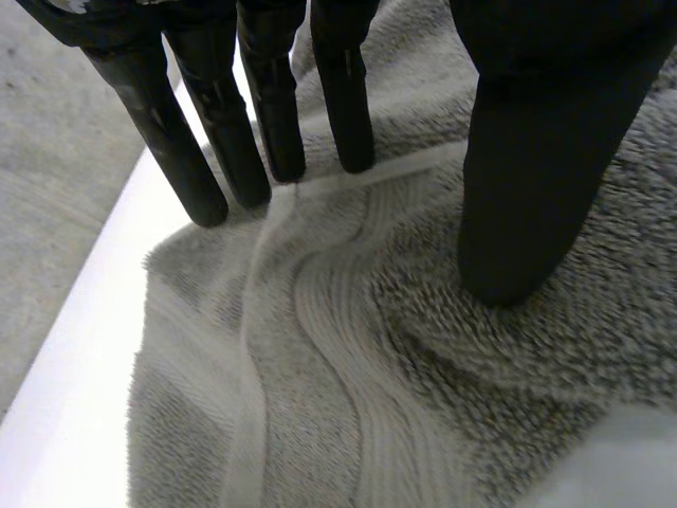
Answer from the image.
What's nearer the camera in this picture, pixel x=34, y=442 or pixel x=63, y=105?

Checking pixel x=34, y=442 against pixel x=63, y=105, the one with less depth is pixel x=34, y=442.

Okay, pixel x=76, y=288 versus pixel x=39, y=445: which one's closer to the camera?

Of pixel x=76, y=288 and pixel x=39, y=445, the shallower in depth is pixel x=39, y=445.

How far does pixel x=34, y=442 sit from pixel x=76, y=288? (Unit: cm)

The 3D distance between pixel x=76, y=288 and pixel x=34, y=442 comes to 17.2 centimetres.

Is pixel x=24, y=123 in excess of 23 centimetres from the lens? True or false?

True.

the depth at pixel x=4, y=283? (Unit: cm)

The image puts pixel x=4, y=283 at a depth of 44.9 centimetres.

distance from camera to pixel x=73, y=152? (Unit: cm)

The z-distance from the camera to pixel x=73, y=152 is 50.7 centimetres.

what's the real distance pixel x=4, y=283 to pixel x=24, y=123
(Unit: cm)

As the crow flies, pixel x=4, y=283 to pixel x=24, y=123 is 18.4 centimetres.

